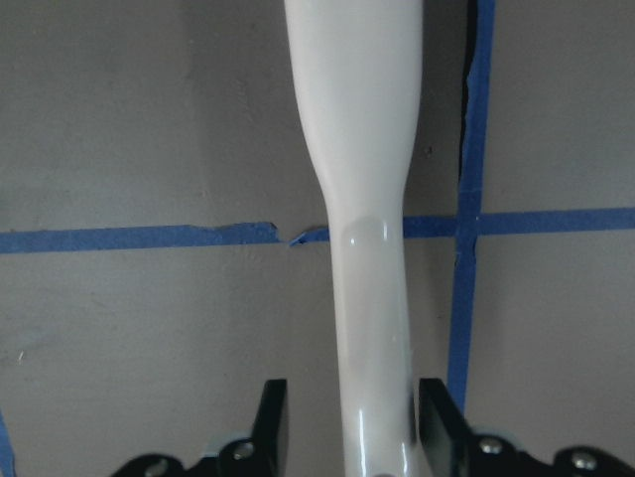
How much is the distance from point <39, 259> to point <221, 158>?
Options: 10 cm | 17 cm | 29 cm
10 cm
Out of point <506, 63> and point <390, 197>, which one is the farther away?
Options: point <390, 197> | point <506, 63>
point <506, 63>
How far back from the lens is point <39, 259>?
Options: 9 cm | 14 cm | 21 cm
21 cm
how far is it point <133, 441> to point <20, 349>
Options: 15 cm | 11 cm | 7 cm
7 cm
